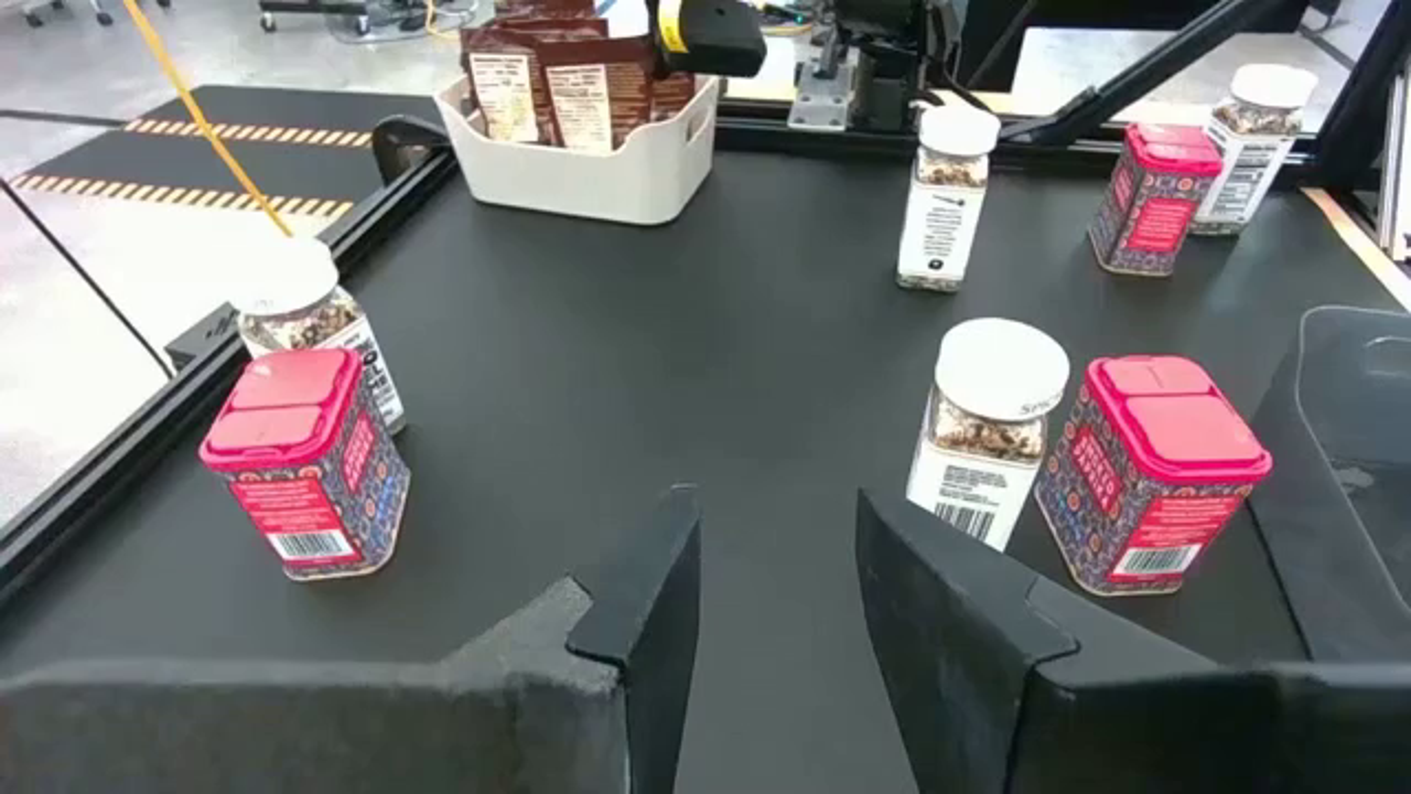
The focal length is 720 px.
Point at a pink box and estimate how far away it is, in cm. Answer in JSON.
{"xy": [1158, 462], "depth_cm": 25.6}
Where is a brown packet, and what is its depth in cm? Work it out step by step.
Pixel: (596, 69)
Opposite edges: (552, 98), (649, 92)
Size in pixels = sqrt((649 - 552)^2 + (98 - 92)^2) = 97 px
Physical size: about 6.9 cm
Depth = focal length * physical size / size in pixels = 720 * 6.9 / 97 = 51.2 cm
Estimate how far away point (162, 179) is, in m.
2.575
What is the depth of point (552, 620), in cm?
6.6
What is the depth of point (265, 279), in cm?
30.9
